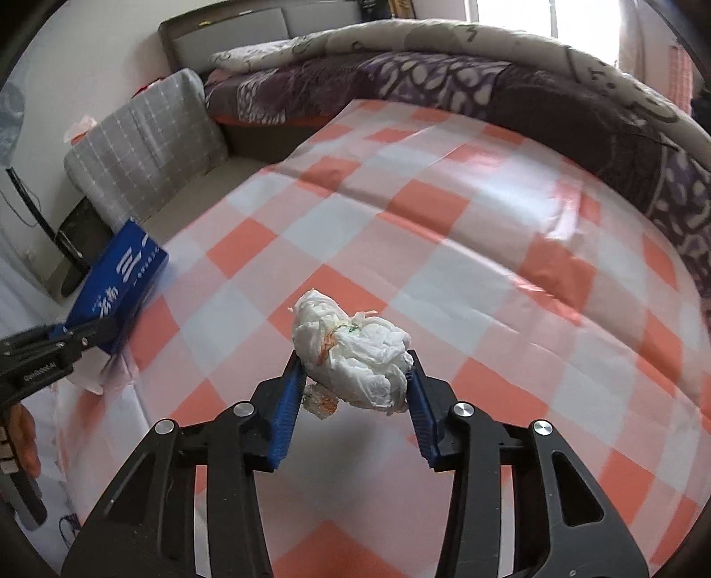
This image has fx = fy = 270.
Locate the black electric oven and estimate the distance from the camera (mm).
I'd need a view that shows the black electric oven, and this one doesn't.

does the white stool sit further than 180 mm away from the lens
I don't see any white stool in this image.

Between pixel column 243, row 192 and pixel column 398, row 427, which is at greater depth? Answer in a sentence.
Between pixel column 398, row 427 and pixel column 243, row 192, the one that lies farther from the camera is pixel column 243, row 192.

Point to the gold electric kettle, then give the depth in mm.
I don't see a gold electric kettle.

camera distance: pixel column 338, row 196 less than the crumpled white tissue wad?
no

